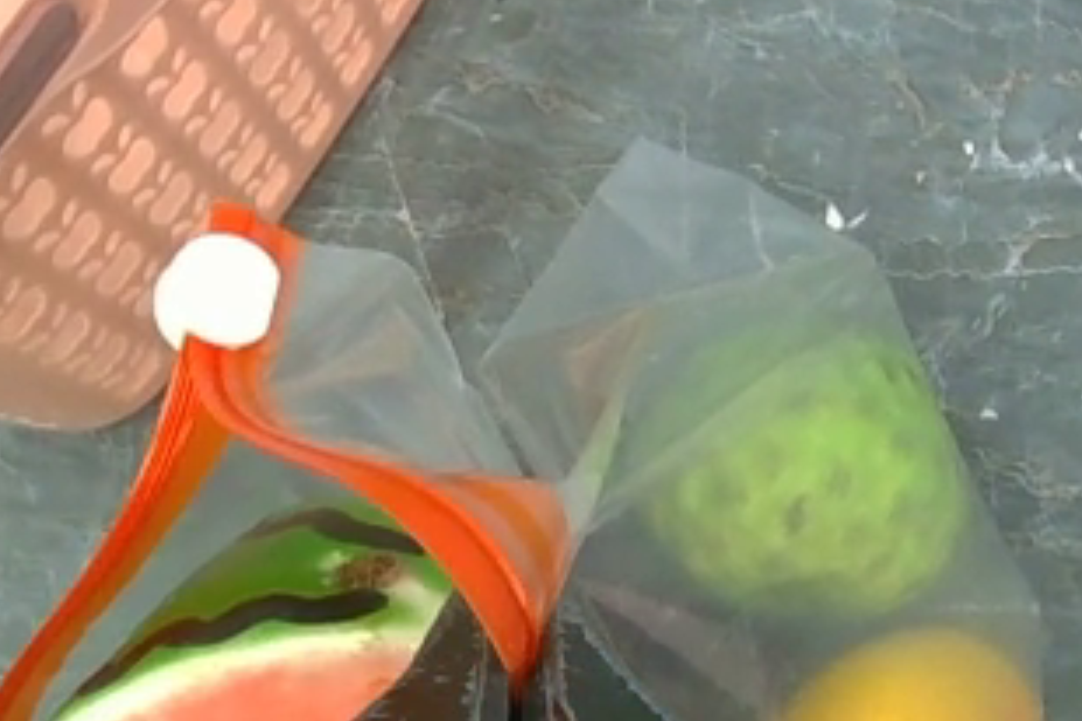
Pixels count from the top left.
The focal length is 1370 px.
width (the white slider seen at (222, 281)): 16 millimetres.
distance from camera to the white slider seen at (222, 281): 182 millimetres.
